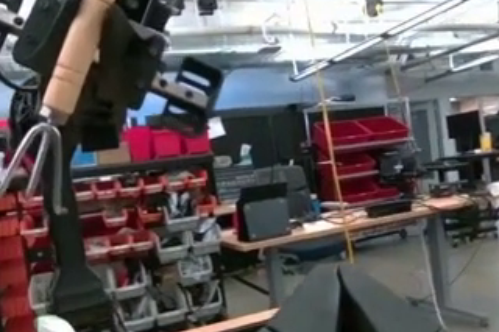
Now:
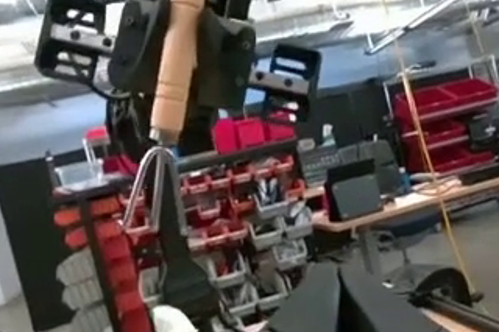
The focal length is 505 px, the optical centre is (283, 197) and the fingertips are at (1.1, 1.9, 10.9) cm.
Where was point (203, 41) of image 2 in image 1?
[108, 36]
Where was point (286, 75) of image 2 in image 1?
[188, 87]
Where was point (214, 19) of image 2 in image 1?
[124, 20]
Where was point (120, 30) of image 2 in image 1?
[33, 12]
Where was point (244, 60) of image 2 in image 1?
[149, 65]
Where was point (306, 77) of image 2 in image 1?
[208, 92]
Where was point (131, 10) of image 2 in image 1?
out of view
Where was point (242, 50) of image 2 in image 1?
[149, 56]
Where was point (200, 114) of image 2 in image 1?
[101, 109]
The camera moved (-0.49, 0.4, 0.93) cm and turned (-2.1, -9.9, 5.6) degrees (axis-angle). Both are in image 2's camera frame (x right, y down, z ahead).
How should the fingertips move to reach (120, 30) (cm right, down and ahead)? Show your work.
Match in image 1: (33, 12)
Lens distortion: small
Corrected for the turn = (33, 12) rotated by (2.1, 9.9, -5.6) degrees = (115, 24)
Shift in y = 24 - 30 = -6 px, too small to triangulate
Estimated depth ~ 31.1 cm
Right of the camera = (x - centre x) * depth / focal length = (120 - 283) * 31.1 / 505 = -10.0 cm
Down from the camera = (y - centre y) * depth / focal length = (30 - 197) * 31.1 / 505 = -10.3 cm
Offset = (right, down, depth) - fingertips = (-10.0, -10.3, 31.1) - (1.1, 1.9, 10.9) = (-11.1, -12.2, 20.2) cm
Would closing now pinch that exact spot? no
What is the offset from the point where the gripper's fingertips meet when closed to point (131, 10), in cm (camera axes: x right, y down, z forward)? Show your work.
Match in image 1: out of view, so can't triangulate
Estimated depth ~ 31.3 cm
Right of the camera = (x - centre x) * depth / focal length = (131 - 283) * 31.3 / 505 = -9.4 cm
Down from the camera = (y - centre y) * depth / focal length = (10 - 197) * 31.3 / 505 = -11.6 cm
Offset = (right, down, depth) - fingertips = (-9.4, -11.6, 31.3) - (1.1, 1.9, 10.9) = (-10.5, -13.5, 20.4) cm
Would closing now pinch that exact spot? no
